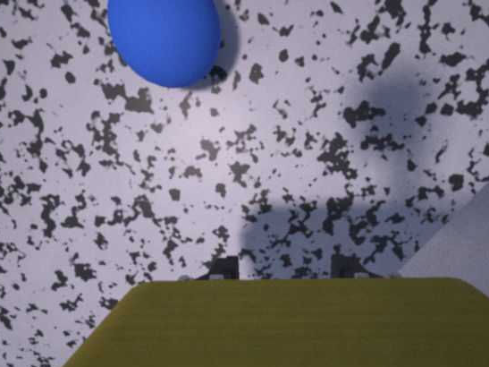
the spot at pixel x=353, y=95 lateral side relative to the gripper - right
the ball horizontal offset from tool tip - left by 2 inches
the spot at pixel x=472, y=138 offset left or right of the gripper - right by 5 inches
